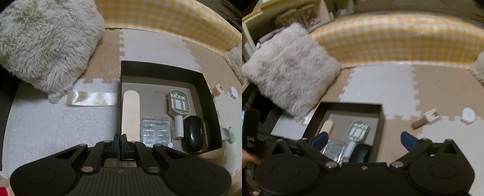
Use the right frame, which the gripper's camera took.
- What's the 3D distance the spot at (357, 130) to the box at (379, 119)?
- 8.3 centimetres
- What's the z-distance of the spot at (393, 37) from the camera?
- 37.3 centimetres
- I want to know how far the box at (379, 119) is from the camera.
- 25.2 centimetres
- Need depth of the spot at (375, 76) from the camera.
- 47.1 centimetres
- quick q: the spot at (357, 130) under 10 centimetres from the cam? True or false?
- false
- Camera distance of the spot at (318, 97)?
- 43.7 centimetres
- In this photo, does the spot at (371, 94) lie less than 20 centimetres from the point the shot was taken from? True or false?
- false
